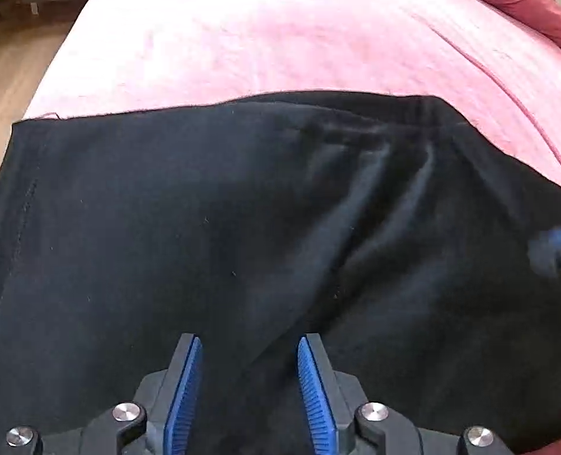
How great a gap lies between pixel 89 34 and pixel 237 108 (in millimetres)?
224

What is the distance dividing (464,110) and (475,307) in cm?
22.7

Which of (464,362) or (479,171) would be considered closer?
(464,362)

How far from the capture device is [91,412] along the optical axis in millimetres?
112

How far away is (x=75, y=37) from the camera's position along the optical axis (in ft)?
0.970

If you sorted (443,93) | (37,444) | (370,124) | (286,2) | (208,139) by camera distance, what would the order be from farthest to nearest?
(286,2) > (443,93) > (370,124) > (208,139) > (37,444)

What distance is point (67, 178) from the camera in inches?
6.86

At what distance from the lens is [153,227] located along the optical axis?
16.1 centimetres

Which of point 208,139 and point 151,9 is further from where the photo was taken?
point 151,9

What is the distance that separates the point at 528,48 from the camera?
2.223 feet

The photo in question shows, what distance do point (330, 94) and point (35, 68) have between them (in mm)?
1152

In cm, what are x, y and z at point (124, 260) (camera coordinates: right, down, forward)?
(-6.9, 1.4, 15.0)

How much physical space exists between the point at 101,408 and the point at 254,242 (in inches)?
3.89

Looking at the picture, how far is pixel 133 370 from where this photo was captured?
0.126 meters

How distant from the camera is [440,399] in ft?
0.496

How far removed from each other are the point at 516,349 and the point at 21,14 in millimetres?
1925

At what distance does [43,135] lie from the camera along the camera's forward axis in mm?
183

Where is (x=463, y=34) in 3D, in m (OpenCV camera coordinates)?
(0.318, -0.330, 0.498)

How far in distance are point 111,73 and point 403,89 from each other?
0.257m

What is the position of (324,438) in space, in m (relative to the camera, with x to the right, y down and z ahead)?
(0.011, 0.047, 0.071)

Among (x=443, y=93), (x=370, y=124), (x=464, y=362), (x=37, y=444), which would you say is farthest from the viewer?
(x=443, y=93)

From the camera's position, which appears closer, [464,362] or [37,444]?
[37,444]

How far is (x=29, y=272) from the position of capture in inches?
5.42
